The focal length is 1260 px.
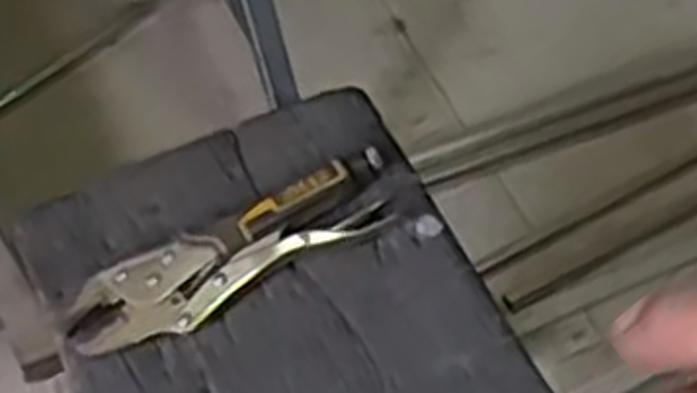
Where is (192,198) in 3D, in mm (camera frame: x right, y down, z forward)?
(-101, 1, 832)

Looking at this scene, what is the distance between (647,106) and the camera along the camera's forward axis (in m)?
1.345

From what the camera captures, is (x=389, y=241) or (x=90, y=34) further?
(x=90, y=34)

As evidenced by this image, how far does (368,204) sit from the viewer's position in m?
0.817

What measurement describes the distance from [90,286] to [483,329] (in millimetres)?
240

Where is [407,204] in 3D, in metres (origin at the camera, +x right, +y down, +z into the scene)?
(0.038, 0.005, 0.816)

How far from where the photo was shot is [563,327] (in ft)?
3.915

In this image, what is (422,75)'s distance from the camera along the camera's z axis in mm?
1392

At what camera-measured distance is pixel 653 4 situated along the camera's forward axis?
56.05 inches

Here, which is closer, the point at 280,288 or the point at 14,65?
the point at 280,288

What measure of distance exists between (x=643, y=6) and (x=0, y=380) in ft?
2.616

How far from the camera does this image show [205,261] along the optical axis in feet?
2.569

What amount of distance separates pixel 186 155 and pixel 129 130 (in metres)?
0.528

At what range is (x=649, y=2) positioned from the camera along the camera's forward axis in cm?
142.6

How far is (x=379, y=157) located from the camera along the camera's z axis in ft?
2.707

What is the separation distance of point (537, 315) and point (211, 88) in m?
0.432

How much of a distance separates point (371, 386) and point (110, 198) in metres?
0.217

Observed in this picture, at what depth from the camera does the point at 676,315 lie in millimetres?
235

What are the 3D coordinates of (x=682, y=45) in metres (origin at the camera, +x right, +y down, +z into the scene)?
(0.382, -0.173, 1.420)

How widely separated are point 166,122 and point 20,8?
0.251 m

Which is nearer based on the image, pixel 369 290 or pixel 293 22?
pixel 369 290
